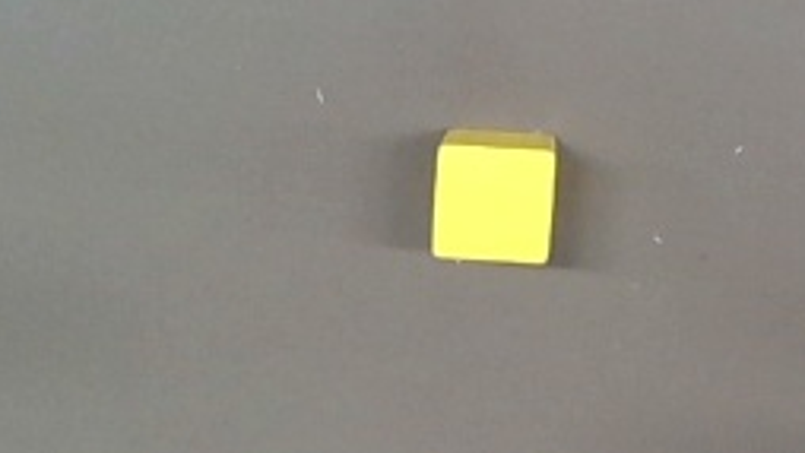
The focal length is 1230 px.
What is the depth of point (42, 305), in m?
0.582
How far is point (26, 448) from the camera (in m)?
0.597
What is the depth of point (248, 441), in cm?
59.4
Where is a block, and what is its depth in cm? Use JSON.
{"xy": [492, 201], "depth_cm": 51.3}
